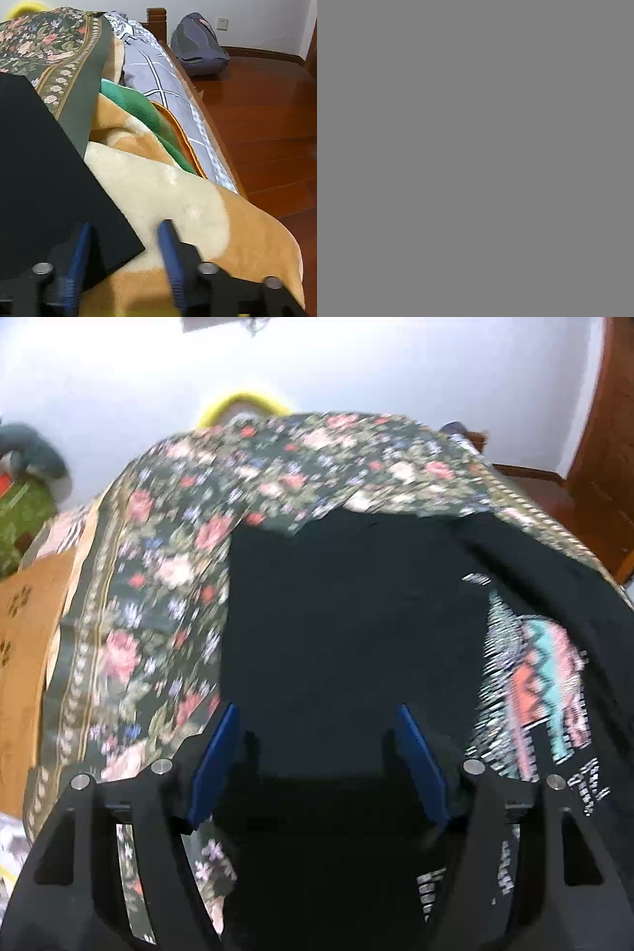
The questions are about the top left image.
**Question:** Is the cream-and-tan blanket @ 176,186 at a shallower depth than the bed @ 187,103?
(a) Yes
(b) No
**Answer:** (a) Yes

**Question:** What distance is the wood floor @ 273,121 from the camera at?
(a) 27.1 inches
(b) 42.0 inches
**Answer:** (b) 42.0 inches

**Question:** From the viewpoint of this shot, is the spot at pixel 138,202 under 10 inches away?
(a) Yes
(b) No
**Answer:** (a) Yes

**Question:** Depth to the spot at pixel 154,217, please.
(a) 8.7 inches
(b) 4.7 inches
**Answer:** (b) 4.7 inches

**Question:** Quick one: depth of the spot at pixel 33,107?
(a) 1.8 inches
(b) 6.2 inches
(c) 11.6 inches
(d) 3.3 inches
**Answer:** (b) 6.2 inches

